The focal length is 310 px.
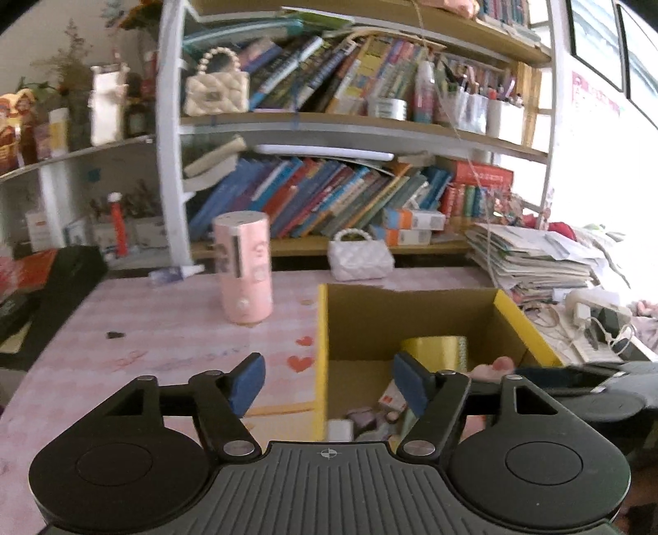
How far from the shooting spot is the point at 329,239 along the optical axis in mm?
733

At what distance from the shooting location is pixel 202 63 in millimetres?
458

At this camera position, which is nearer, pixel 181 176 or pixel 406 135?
pixel 181 176

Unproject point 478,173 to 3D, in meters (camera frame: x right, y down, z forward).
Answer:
(0.415, -0.311, 0.752)

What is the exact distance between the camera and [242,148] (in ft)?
2.00

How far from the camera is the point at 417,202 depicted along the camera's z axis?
0.74 metres

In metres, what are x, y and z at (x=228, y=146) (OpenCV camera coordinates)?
(-0.220, -0.296, 0.589)

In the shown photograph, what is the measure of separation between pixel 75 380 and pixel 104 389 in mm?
67

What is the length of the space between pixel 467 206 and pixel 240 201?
2.019 ft

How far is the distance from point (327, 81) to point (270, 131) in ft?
0.59

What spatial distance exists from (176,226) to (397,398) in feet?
1.75

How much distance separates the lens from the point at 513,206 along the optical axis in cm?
75.0

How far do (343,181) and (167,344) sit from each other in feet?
1.68

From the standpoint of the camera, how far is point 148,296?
1.765ft

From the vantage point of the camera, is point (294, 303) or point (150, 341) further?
point (294, 303)

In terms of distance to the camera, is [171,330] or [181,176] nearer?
[171,330]

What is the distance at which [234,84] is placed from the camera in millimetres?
479

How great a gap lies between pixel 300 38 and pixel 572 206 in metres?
1.35

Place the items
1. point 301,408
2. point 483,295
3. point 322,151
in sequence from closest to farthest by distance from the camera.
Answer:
1. point 301,408
2. point 483,295
3. point 322,151

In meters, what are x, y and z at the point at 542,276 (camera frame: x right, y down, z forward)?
(0.458, -0.016, 0.552)

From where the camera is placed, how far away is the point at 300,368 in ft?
1.32

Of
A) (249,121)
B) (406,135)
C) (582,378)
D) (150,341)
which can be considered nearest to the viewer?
(582,378)

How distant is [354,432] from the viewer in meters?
0.27
